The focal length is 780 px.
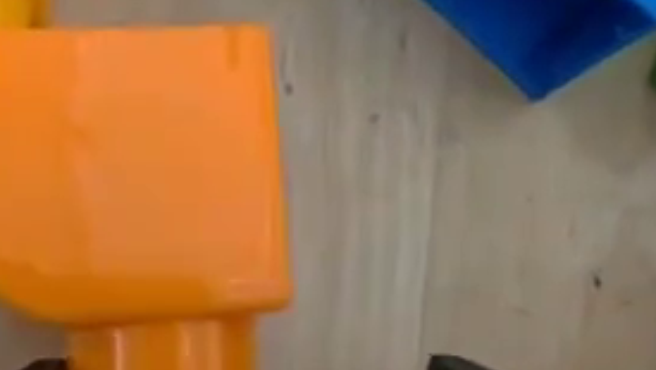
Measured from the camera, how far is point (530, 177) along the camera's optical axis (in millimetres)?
149

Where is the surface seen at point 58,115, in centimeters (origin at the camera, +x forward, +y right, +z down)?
(9.1, -3.3, -0.9)

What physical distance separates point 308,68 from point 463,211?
3.7cm

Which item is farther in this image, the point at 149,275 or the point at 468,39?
the point at 468,39

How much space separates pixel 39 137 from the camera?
0.090 meters

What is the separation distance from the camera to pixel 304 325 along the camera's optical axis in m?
0.130

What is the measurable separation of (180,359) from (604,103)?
100mm

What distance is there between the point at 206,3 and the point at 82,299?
0.219 feet

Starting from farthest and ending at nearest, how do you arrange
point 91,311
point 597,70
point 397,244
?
point 597,70
point 397,244
point 91,311

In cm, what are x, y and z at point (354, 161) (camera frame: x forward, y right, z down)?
(13.9, 0.4, -0.4)

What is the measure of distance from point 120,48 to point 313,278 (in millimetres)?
55

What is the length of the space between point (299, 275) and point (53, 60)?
58 millimetres

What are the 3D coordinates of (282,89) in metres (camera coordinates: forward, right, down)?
(0.138, -0.009, -0.017)

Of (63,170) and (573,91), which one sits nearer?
(63,170)

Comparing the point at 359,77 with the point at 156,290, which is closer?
the point at 156,290

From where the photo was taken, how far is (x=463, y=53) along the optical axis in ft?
0.494

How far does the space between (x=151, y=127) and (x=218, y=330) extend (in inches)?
1.05

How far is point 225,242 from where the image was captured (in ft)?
0.307

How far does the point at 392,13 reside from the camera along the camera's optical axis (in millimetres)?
148

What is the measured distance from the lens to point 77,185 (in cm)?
9.1

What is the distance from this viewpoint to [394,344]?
134 millimetres

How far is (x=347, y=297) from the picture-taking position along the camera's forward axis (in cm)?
13.3

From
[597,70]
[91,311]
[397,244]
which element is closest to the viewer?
[91,311]
